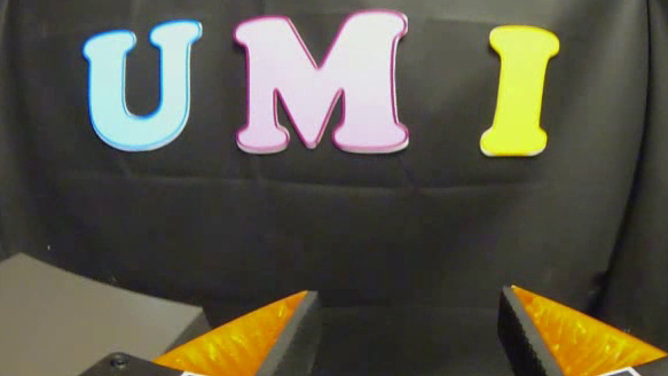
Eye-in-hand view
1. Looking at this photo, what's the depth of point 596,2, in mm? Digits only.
596
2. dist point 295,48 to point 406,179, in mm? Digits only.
378
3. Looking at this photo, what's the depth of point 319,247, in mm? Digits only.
807
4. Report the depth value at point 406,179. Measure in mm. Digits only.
748
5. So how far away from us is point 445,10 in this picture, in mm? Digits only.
650
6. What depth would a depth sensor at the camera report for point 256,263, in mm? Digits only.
835
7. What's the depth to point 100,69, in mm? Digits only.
744
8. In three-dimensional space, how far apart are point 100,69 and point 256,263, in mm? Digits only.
648
